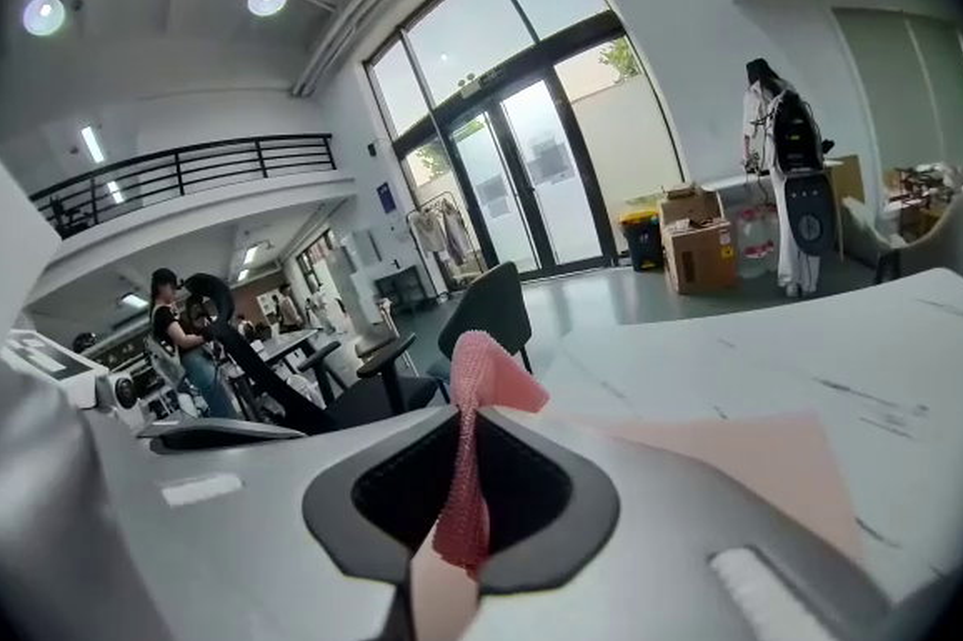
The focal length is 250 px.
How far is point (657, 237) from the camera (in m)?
2.024
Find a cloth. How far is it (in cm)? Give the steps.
Location: (427, 227)
Edges: (420, 214), (438, 252)
Apparent size = sqrt((438 - 420)**2 + (252 - 214)**2) = 42 px
Real size ~ 58.1 cm
Distance = focal length * real size / apparent size = 250 * 58.1 / 42 = 345.8 cm
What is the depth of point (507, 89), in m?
2.472
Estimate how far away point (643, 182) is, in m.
2.177
